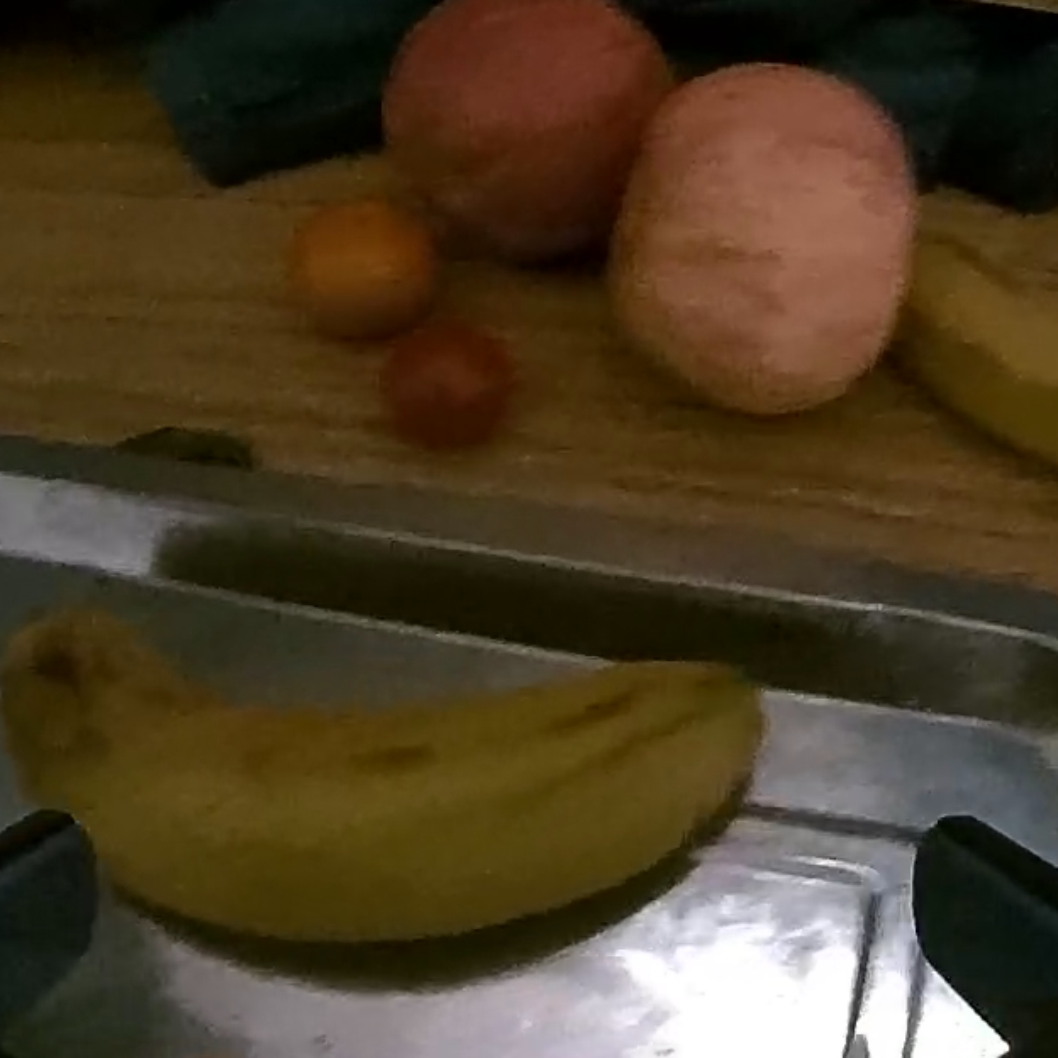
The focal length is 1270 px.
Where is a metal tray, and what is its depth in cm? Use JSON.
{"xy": [618, 1035], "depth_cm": 18.1}
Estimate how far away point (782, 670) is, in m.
0.211
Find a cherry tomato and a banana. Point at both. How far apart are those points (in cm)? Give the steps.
Cherry tomato: pixel (448, 385), depth ≈ 24.3 cm
Banana: pixel (467, 812), depth ≈ 17.4 cm
Gap across the image ≈ 6.7 cm
Depth gap = 24.3 - 17.4 = 6.9 cm
Distance = sqrt(gap across the image^2 + depth gap^2) = sqrt(6.7^2 + 6.9^2) = 9.6 cm
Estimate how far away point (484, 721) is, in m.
0.184
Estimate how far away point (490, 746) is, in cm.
18.0
